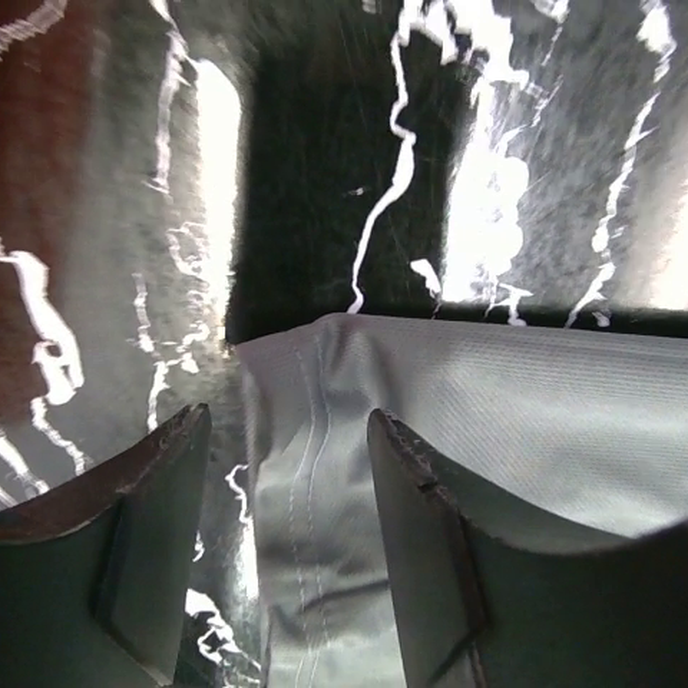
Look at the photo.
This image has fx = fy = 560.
left or right from the jaws to the grey cloth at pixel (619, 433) = right
